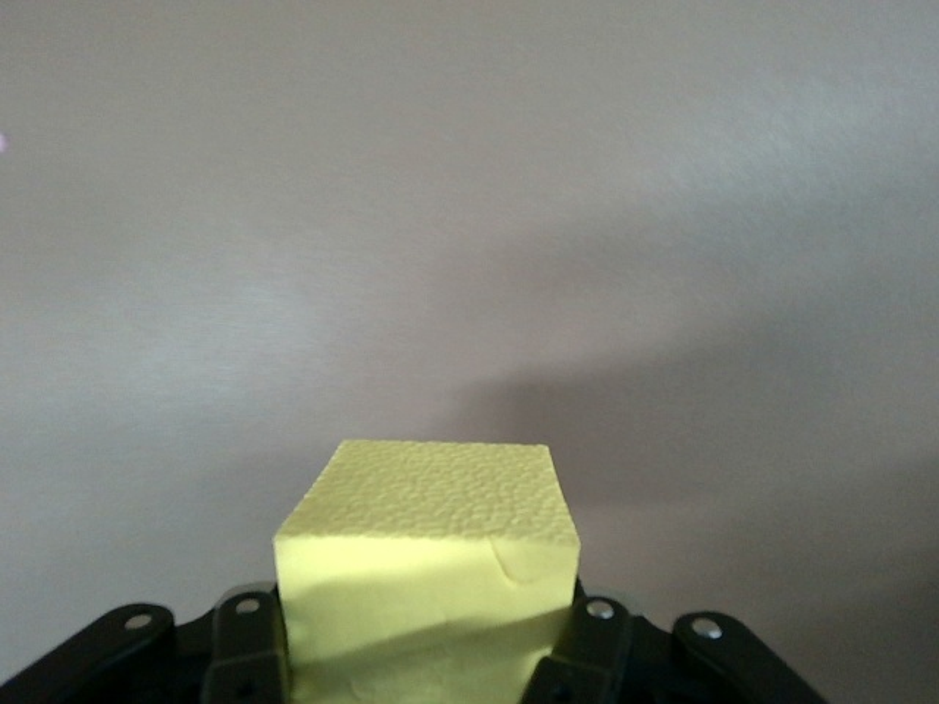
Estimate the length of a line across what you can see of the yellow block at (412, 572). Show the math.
Real size ≈ 5.6 cm
Endpoints: (278, 572), (575, 572)
Size in the image = 575 - 278 = 297 px
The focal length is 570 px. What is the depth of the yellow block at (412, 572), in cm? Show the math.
Depth = focal length × real size / size in the image = 570 × 5.6 / 297 = 10.7 cm
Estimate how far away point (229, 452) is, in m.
0.26
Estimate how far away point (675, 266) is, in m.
0.25
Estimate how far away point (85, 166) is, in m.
0.24
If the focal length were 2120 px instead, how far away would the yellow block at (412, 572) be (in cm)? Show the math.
Depth = focal length × real size / size in the image = 2120 × 5.6 / 297 = 40.0 cm
